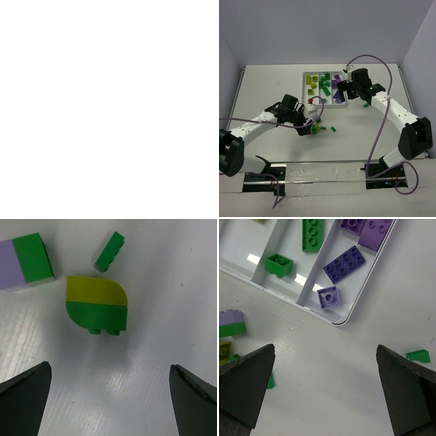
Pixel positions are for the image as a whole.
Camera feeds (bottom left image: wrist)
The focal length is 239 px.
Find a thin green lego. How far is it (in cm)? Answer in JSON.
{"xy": [109, 252], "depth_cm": 19.4}
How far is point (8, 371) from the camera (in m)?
0.206
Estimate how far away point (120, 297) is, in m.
0.183
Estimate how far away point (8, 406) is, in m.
0.095
